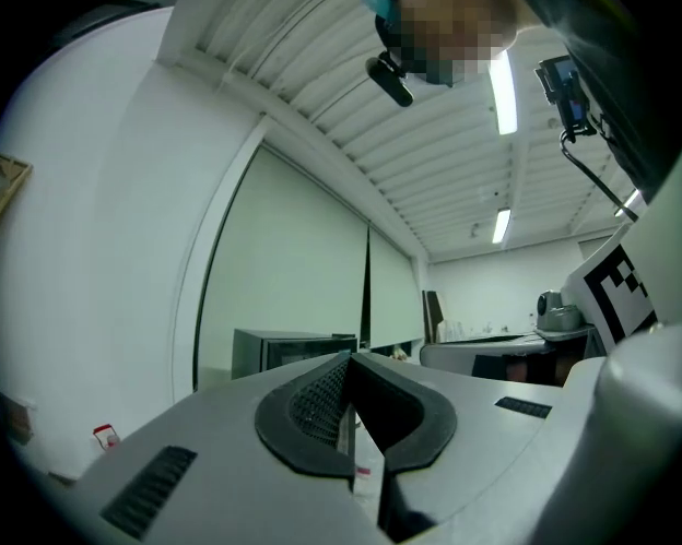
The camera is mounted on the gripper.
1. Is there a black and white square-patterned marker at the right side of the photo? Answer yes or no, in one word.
Yes
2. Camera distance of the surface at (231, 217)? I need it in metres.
1.01 m
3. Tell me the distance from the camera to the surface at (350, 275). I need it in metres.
1.92 m
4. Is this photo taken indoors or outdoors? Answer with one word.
Indoors
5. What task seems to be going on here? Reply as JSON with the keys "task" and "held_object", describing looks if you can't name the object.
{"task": "holding a thin object between the gripper's jaws", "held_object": "thin whitish item with a red mark"}
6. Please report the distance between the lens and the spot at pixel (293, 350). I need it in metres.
0.47 m
